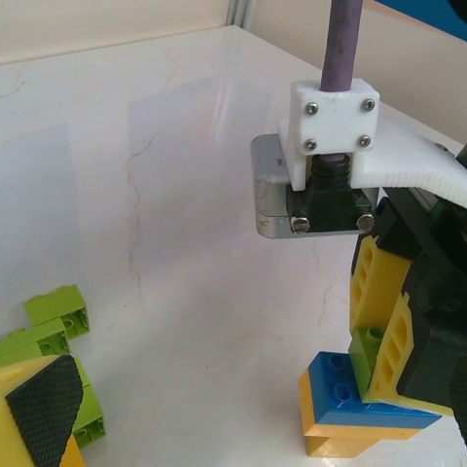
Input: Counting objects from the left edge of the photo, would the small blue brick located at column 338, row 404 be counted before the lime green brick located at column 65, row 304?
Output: no
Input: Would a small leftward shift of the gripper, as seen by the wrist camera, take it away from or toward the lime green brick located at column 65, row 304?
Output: toward
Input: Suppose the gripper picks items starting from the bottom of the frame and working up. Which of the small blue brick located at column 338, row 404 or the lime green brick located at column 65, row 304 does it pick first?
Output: the small blue brick
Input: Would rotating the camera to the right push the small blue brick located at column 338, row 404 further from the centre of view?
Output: no
